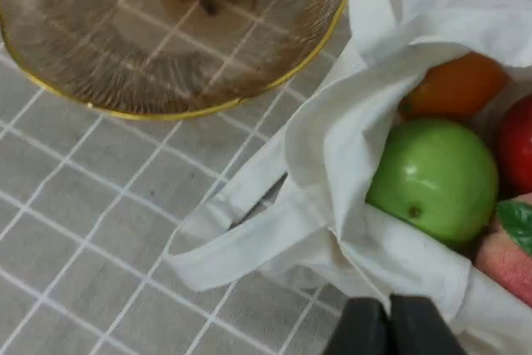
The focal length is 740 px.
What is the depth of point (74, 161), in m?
0.454
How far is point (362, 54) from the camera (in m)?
0.376
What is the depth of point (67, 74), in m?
0.460
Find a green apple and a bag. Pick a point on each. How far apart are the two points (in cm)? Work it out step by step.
Green apple: pixel (433, 188), depth ≈ 39.6 cm
Bag: pixel (319, 240), depth ≈ 40.4 cm
Difference in the image plane ≈ 6.7 cm
Depth difference = 40.4 - 39.6 = 0.8 cm
Distance = sqrt(difference in the image plane^2 + depth difference^2) = sqrt(6.7^2 + 0.8^2) = 6.7 cm
